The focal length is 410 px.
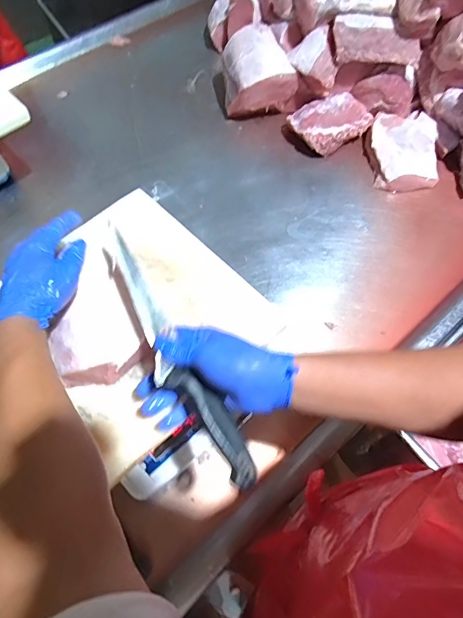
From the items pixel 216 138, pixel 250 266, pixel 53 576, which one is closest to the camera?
pixel 53 576

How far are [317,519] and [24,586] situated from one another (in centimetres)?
26.4

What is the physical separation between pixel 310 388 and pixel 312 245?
0.471 metres

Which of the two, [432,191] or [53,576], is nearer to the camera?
[53,576]

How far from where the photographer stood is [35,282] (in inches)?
15.99

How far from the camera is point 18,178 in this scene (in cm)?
89.2

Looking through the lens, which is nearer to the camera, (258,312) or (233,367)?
(233,367)

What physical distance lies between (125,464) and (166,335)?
5.76 inches

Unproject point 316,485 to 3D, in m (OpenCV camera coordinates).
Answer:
(0.085, 0.176, 0.414)

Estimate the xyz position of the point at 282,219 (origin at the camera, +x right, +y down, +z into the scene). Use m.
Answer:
(0.101, -0.178, 0.823)

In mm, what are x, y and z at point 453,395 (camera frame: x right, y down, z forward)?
(191, 75, 357)

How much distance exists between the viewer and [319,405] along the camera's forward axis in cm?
37.5

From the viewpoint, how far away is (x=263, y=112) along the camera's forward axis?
967mm

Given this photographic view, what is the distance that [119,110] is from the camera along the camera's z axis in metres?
1.008

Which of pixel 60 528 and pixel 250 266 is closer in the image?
pixel 60 528

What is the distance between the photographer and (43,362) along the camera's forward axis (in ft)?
1.191

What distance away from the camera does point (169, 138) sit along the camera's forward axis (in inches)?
37.32

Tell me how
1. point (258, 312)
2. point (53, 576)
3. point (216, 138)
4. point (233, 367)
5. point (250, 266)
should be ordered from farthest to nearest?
point (216, 138), point (250, 266), point (258, 312), point (233, 367), point (53, 576)

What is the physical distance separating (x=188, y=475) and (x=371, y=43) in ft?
2.913

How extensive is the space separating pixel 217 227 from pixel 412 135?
0.457 meters

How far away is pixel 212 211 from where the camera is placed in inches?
32.65

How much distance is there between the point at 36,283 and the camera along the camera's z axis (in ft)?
1.329

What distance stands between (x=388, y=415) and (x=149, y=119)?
889 millimetres
